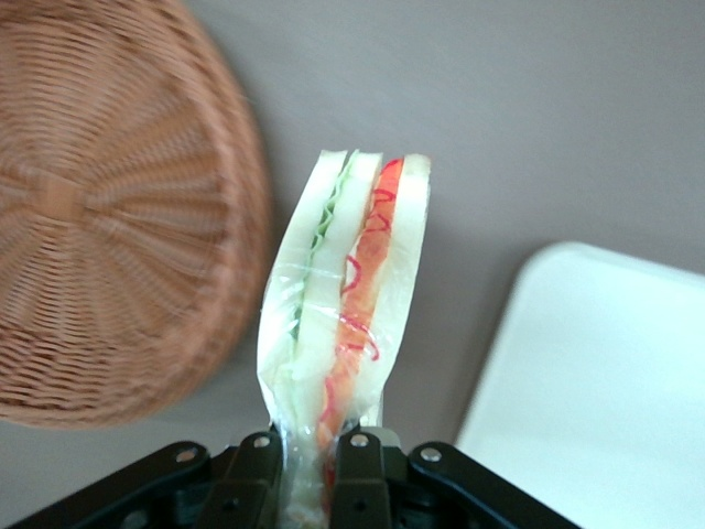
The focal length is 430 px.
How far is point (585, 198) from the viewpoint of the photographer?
0.895 feet

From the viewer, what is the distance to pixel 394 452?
11.9cm

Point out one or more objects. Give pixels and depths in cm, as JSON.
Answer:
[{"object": "sandwich", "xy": [347, 298], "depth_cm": 13.4}, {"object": "tray", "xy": [599, 386], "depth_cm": 30.0}, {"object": "basket", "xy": [105, 208], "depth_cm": 28.7}]

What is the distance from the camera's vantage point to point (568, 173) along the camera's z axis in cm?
27.0

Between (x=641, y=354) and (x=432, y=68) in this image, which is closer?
(x=432, y=68)

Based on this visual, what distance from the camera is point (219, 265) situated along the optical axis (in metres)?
0.28

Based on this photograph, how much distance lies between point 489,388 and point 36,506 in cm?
38.9

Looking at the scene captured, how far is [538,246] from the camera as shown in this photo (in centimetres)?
28.2

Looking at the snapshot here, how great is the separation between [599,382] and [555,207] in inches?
5.10

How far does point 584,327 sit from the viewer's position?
291mm

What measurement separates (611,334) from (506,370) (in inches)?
2.94

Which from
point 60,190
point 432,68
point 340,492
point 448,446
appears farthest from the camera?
point 60,190

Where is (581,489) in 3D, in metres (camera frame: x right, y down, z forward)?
(0.170, 0.166, 0.321)

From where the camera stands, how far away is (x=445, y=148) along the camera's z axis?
272mm

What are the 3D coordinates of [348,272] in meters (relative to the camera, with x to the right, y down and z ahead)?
(-0.002, 0.001, 0.137)

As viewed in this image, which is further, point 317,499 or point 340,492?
point 317,499

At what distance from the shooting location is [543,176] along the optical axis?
272 mm

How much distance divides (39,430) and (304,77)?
1.131 ft
